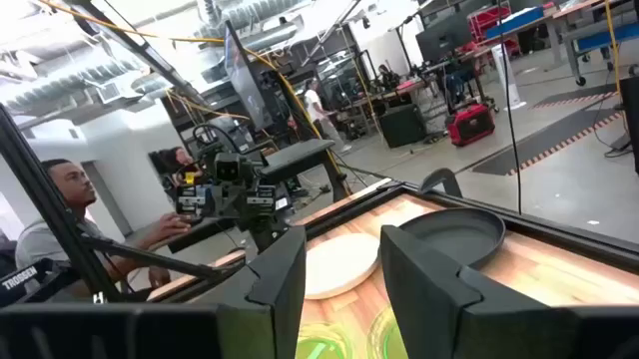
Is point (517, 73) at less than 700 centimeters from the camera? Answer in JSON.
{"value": true}
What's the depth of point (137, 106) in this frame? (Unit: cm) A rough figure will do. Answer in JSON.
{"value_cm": 509}
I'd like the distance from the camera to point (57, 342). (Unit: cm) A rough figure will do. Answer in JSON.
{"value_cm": 3}
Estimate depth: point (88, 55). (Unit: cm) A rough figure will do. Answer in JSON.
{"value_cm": 401}
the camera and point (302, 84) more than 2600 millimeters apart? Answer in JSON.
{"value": true}
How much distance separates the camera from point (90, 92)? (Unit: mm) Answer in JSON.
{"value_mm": 4445}
